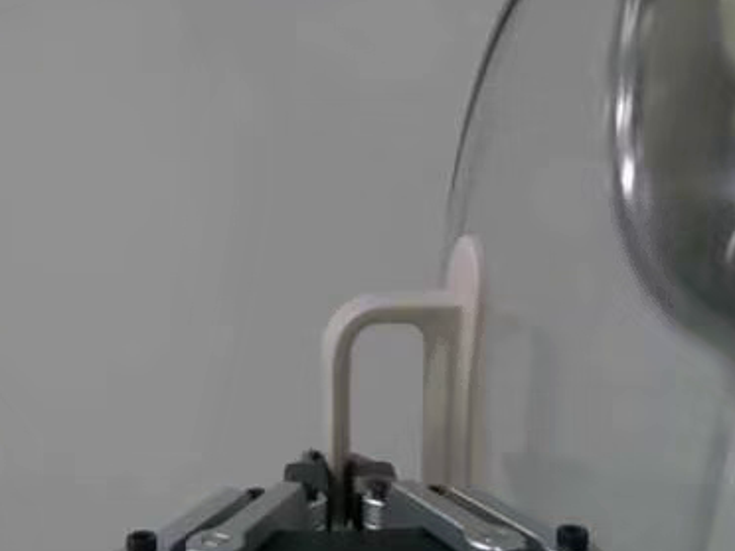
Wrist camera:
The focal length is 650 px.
the camera and the spot at pixel (72, 188) less than 75cm apart?
1: Yes
2: No
1
What depth does the camera see the spot at pixel (2, 550) at?
1: 54.4cm
2: 102.6cm
1
I'd like the distance from the camera to the spot at pixel (85, 245).
1: 52.5cm
2: 14.2cm
3: 22.0cm
4: 34.0cm
1
How far is the spot at pixel (123, 516) from where the picture was taken?
1: 30.3cm
2: 54.6cm
2
Find the depth of the spot at pixel (48, 550).
1: 168.5cm
2: 54.7cm
3: 96.0cm
2
Compute the depth of the spot at pixel (30, 301) in camera coordinates.
1: 52.9cm
2: 26.2cm
1
How far is the spot at pixel (48, 550) to the spot at pixel (2, 550)?
1: 4.3cm
2: 9.2cm
1
What depth does the camera see the spot at pixel (277, 350) at?
1: 54.1cm
2: 28.5cm
1
